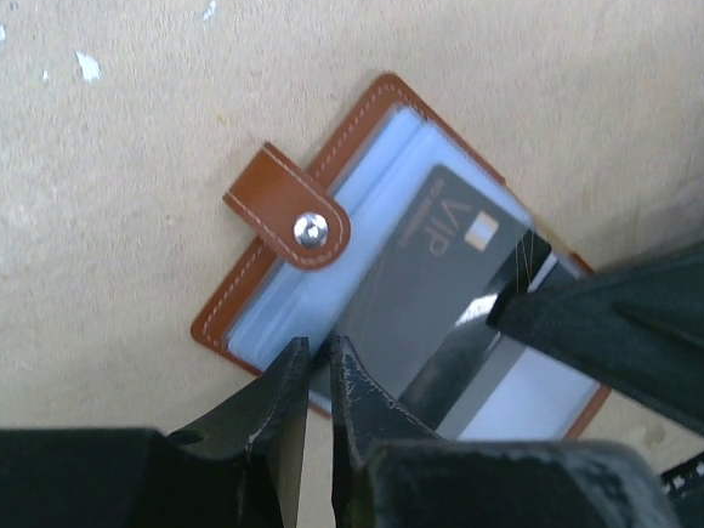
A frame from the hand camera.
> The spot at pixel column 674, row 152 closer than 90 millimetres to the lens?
No
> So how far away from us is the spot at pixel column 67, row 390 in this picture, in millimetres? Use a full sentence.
The spot at pixel column 67, row 390 has a depth from the camera of 142 millimetres.
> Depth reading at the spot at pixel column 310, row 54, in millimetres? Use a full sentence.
Seen from the camera, the spot at pixel column 310, row 54 lies at a depth of 143 millimetres.
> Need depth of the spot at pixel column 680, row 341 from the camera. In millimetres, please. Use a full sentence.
The spot at pixel column 680, row 341 is at a depth of 140 millimetres.
